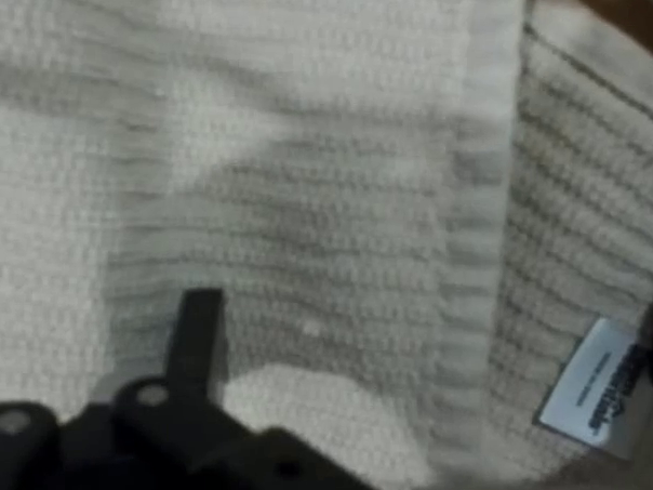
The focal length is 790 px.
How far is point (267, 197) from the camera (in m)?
0.15
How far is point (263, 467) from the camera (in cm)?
9.2
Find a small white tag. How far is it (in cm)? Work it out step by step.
Location: (599, 406)
Endpoints: (583, 441), (634, 338)
Apparent size = √((634 - 583)² + (441 - 338)²) = 115 px
Physical size ≈ 2.4 cm
Depth = focal length × physical size / apparent size = 790 × 2.4 / 115 = 16.5 cm
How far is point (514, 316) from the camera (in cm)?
16.0
